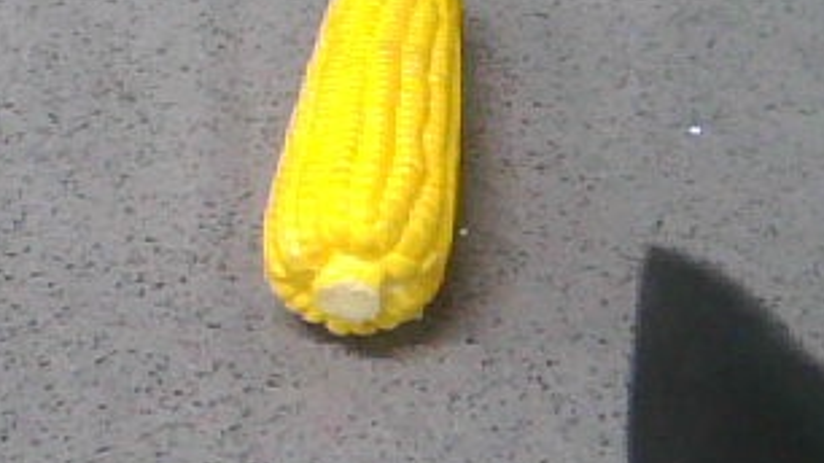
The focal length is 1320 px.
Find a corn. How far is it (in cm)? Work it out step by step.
Position in the image: (364, 184)
Edges: (294, 111), (460, 149)
Size in the image = √((460 − 294)² + (149 − 111)²) = 170 px
True size ≈ 4.8 cm
Distance from the camera = focal length × true size ÷ size in the image = 1320 × 4.8 ÷ 170 = 37.3 cm
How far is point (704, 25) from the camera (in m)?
0.47
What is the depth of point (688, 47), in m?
0.46
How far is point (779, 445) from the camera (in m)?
0.09
